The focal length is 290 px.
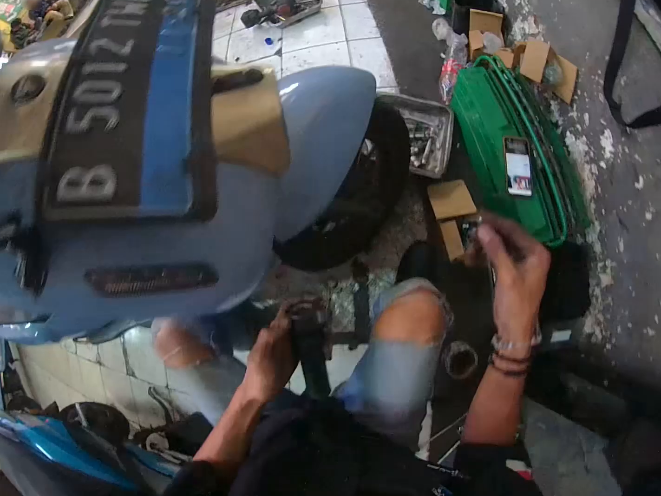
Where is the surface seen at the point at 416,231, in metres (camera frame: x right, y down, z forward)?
(0.279, -0.054, 0.895)

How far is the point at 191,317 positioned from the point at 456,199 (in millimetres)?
799

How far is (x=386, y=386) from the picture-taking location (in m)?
0.38

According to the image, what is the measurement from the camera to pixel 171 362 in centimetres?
43.7

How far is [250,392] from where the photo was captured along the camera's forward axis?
0.32 metres

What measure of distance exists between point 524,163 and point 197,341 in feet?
2.86

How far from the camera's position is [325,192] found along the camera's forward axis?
457 millimetres

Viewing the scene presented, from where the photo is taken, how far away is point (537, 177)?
615 millimetres

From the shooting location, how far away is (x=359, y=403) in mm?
443

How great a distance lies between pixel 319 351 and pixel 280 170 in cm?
23.1

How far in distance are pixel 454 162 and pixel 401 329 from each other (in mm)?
757

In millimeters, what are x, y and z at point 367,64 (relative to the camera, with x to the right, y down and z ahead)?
(168, -747, 992)

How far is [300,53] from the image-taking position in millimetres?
1064

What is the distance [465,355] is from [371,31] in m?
1.34

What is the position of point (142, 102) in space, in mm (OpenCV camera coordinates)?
(-141, -112, 162)

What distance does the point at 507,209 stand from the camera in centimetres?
68.1

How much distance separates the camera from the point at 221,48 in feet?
3.81

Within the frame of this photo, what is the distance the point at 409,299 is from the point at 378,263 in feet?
1.72
